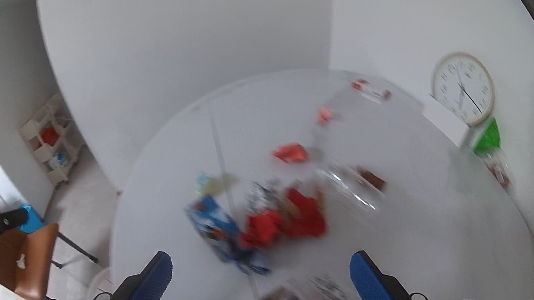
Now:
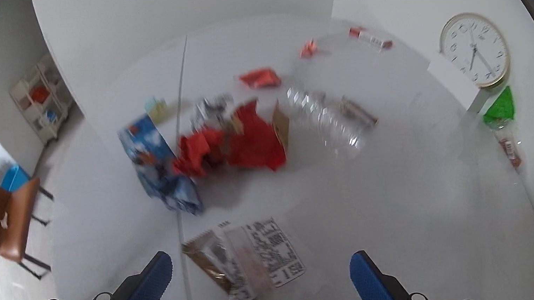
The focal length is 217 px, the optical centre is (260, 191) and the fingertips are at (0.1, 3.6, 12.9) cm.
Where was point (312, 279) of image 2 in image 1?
out of view
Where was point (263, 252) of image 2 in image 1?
[324, 295]
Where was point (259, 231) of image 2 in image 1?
[319, 282]
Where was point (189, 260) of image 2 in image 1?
out of view
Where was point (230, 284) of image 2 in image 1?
out of view
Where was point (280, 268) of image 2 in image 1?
out of view
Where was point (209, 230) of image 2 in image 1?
[280, 285]
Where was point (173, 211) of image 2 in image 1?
[246, 274]
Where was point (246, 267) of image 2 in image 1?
out of view
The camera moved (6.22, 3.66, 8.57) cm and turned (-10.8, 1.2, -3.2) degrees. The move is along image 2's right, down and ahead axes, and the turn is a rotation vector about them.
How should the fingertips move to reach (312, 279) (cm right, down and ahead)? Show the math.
Same point in image 1: out of view, so can't triangulate
Estimated depth ≈ 14.6 cm
Right of the camera ≈ 3.8 cm
Down from the camera ≈ 6.4 cm
Offset = (right, down, depth) - fingertips = (3.8, 6.4, 14.6) - (0.1, 3.6, 12.9) = (3.7, 2.8, 1.7) cm
Between the fingers? no
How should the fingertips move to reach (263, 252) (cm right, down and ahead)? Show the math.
Same point in image 1: (324, 295)
Lens distortion: too large to triangulate
Estimated depth ≈ 15.9 cm
Right of the camera = (x - centre x) · depth / focal length = (263 - 260) · 15.9 / 217 = 0.2 cm
Down from the camera = (y - centre y) · depth / focal length = (252 - 191) · 15.9 / 217 = 4.5 cm
Offset = (right, down, depth) - fingertips = (0.2, 4.5, 15.9) - (0.1, 3.6, 12.9) = (0.1, 0.9, 3.0) cm
Between the fingers? no
